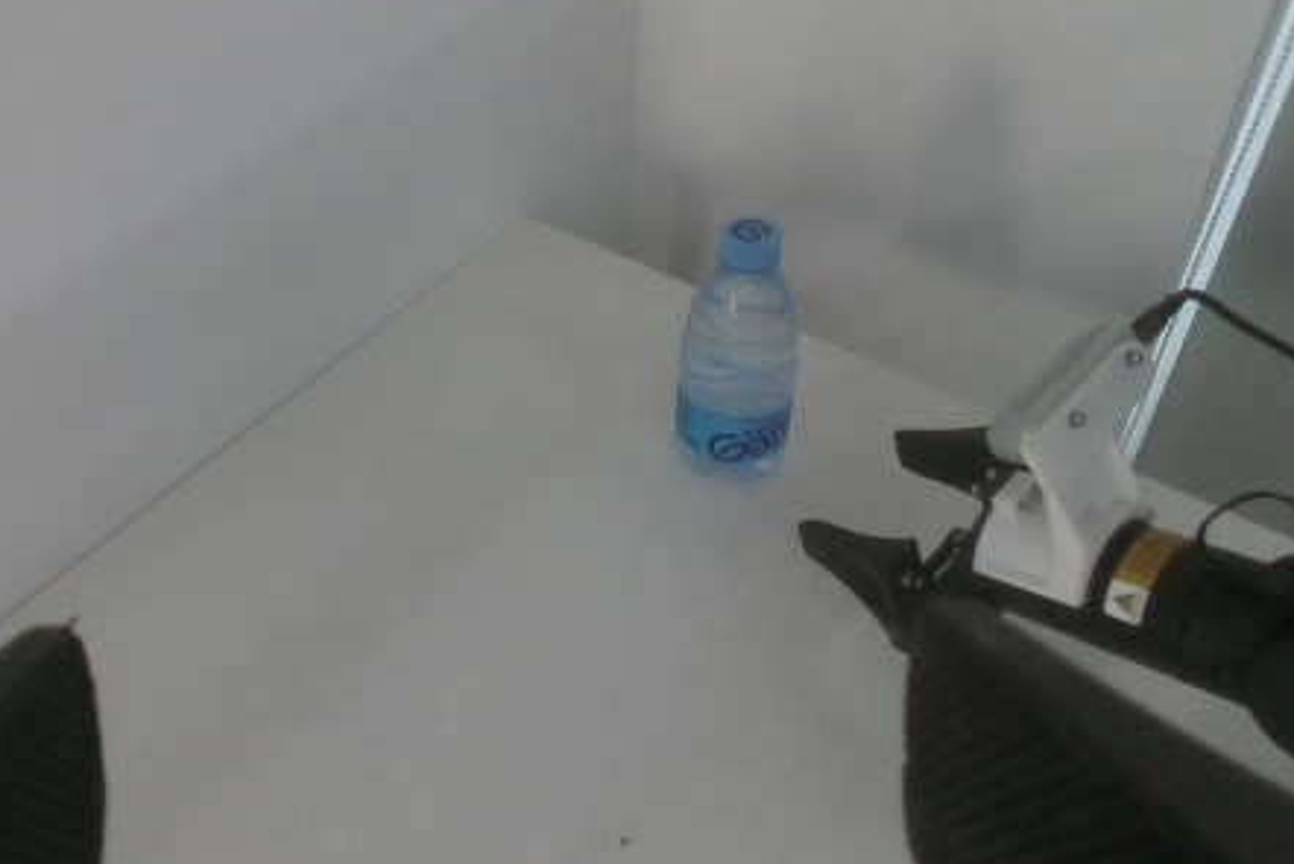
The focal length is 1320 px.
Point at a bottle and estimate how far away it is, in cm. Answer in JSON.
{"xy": [739, 326], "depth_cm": 68.9}
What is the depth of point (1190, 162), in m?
0.79
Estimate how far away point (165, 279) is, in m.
0.72
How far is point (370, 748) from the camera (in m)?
0.66
